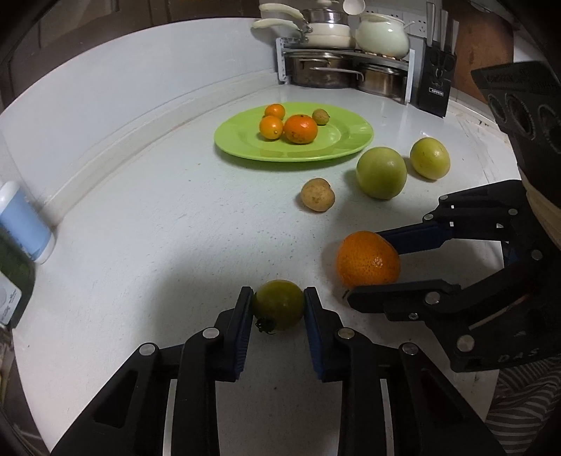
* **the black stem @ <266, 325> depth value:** 10.1 cm
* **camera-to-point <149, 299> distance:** 13.8 cm
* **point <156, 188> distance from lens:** 23.2 cm
